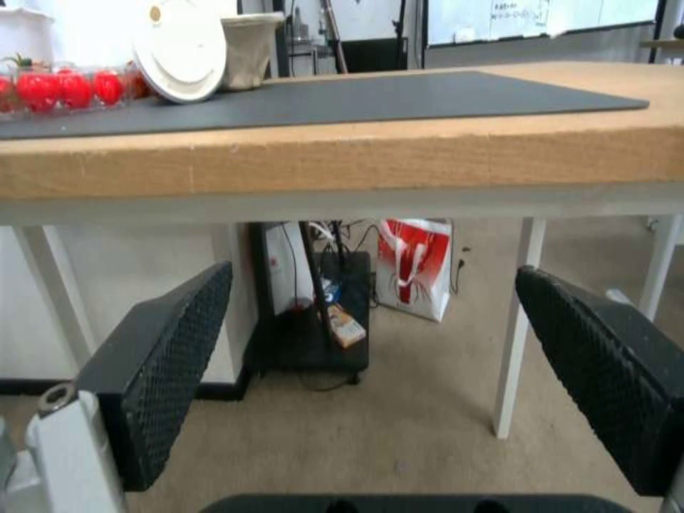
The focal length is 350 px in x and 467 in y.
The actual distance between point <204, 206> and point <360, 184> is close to 9 cm.
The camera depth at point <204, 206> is 20 cm.
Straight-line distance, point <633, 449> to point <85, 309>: 128 cm.
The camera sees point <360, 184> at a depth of 18 cm.
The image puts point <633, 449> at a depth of 7 cm.
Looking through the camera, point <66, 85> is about 32 cm away.
